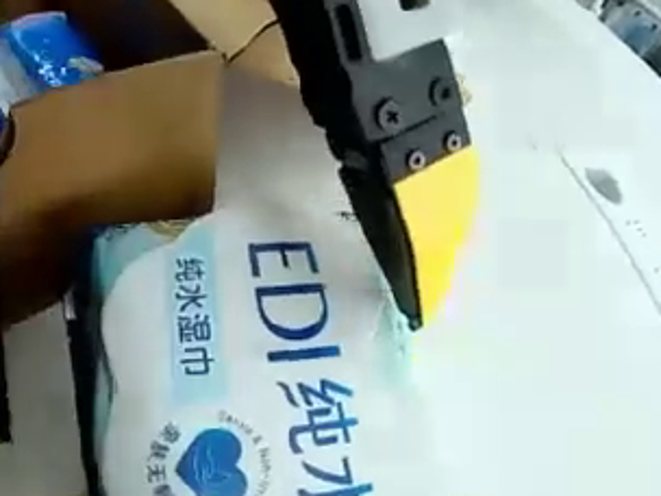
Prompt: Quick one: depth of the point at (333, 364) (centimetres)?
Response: 9.8 cm.

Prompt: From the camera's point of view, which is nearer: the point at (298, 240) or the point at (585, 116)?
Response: The point at (298, 240).

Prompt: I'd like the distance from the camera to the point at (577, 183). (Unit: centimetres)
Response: 30.6 cm.

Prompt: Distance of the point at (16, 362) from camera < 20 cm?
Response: Yes.

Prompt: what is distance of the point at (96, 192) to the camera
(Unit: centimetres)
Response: 12.7 cm.

